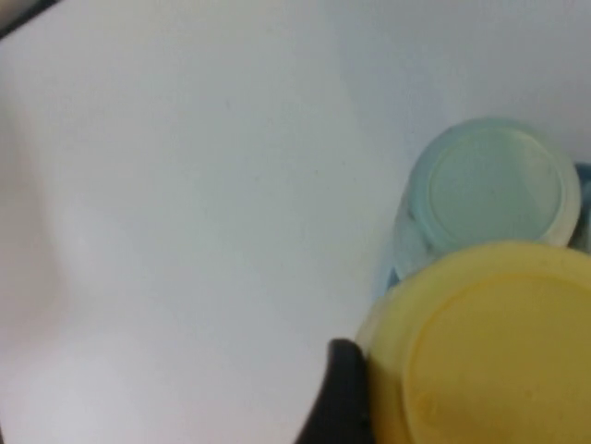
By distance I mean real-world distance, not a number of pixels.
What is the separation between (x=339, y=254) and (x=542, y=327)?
26.4 cm

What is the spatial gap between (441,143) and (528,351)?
0.432 ft

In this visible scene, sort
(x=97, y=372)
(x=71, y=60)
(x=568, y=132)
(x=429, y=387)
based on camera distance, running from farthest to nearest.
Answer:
(x=71, y=60), (x=97, y=372), (x=568, y=132), (x=429, y=387)

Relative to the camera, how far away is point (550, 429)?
0.307ft

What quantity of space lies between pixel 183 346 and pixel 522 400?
30.8cm

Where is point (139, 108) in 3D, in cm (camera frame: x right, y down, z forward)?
(-11.6, -9.5, 42.5)

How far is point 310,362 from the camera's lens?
1.159 feet

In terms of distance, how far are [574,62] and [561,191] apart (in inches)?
7.58

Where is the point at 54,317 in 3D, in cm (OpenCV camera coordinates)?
(-17.3, 6.0, 40.8)

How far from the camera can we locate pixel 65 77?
451 mm

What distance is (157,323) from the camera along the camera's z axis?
0.387 m

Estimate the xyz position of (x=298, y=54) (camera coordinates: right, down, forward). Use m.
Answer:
(0.004, -0.128, 0.400)

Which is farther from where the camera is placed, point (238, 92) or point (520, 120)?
point (238, 92)

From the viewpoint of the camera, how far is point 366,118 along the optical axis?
0.377m

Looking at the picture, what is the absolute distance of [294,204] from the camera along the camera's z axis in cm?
37.7

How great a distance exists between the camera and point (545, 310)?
0.100m

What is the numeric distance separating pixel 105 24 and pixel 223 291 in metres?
0.241

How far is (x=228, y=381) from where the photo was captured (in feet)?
1.200

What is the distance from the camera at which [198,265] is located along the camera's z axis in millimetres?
387

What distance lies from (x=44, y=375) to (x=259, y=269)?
0.568ft

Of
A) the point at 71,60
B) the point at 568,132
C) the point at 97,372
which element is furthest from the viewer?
the point at 71,60

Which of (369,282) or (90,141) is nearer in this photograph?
(369,282)
